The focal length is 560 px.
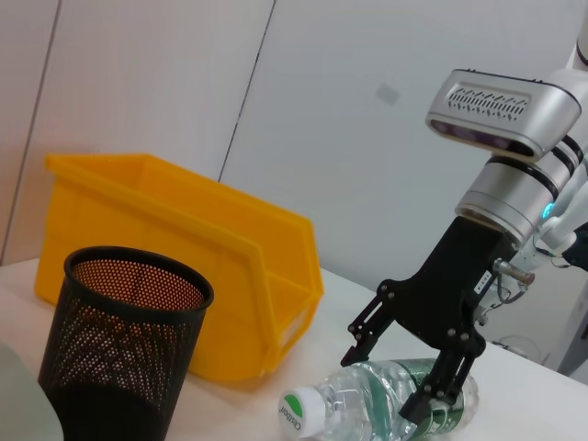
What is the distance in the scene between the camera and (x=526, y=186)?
1.264 ft

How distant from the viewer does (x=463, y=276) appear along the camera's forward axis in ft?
1.26

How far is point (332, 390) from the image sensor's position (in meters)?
0.36

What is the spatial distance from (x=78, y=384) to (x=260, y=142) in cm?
58.7

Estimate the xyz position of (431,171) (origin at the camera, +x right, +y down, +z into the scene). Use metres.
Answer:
(0.197, -0.071, 0.770)

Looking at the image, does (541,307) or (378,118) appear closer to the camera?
(378,118)

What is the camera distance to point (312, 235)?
51.6 centimetres

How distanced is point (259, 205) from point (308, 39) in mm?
369

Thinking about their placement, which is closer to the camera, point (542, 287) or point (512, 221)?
point (512, 221)

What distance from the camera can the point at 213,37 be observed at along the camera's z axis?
0.68 meters

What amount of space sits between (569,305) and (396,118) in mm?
1600

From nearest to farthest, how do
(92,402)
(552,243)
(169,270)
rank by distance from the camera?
(92,402) → (169,270) → (552,243)

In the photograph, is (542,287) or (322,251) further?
(542,287)

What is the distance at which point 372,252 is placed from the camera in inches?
31.87

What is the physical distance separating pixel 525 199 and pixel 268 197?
501 millimetres

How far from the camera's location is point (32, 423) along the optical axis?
260 mm

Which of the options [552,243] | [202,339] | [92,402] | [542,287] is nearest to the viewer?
[92,402]

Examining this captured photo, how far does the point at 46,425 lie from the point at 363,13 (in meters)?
0.67

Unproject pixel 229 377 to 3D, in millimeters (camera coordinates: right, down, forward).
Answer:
(-44, 115, 418)

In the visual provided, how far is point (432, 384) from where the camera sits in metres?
0.37

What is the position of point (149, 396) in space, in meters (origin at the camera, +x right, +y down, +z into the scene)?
(-0.075, 0.094, 0.304)

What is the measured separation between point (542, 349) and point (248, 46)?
1798 mm

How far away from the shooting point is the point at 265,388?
0.45m
